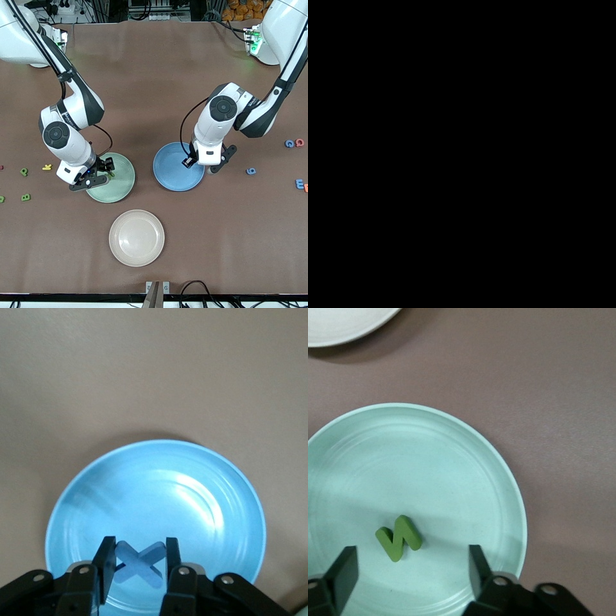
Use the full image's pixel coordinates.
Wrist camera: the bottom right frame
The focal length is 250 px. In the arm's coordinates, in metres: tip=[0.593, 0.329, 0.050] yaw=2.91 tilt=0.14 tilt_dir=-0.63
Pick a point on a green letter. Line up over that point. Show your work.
Green letter: pixel (397, 538)
Going straight down, the gripper lands at: (423, 529)
Gap right in the image ≈ -0.020 m
Gap up in the image ≈ -0.005 m
Image right, in the arm's axes = (cos(yaw), sin(yaw)) = (cos(2.91), sin(2.91)) = (-0.973, 0.230)
Image up, in the arm's axes = (-sin(yaw), cos(yaw)) = (-0.230, -0.973)
Move = gap right · image right + gap up · image up = -0.020 · (-0.973, 0.230) + (-0.005) · (-0.230, -0.973) = (0.021, 0.000) m
New position = tip + move = (0.593, 0.329) + (0.021, 0.000) = (0.614, 0.329) m
Distance to move = √(0.021² + 0.000²) = 0.021 m
Lined up before the move (within 0.02 m)? 0.021 ≥ 0.02, so no
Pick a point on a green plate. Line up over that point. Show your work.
Green plate: pixel (319, 469)
Going straight down, the gripper lands at: (423, 529)
Gap right in the image ≈ -0.085 m
Gap up in the image ≈ 0.053 m
Image right, in the arm's axes = (cos(yaw), sin(yaw)) = (cos(2.91), sin(2.91)) = (-0.973, 0.230)
Image up, in the arm's axes = (-sin(yaw), cos(yaw)) = (-0.230, -0.973)
Move = gap right · image right + gap up · image up = -0.085 · (-0.973, 0.230) + 0.053 · (-0.230, -0.973) = (0.071, -0.071) m
New position = tip + move = (0.593, 0.329) + (0.071, -0.071) = (0.664, 0.258) m
Distance to move = √(0.071² + (-0.071)²) = 0.100 m
Lined up before the move (within 0.02 m)? 0.100 ≥ 0.02, so no
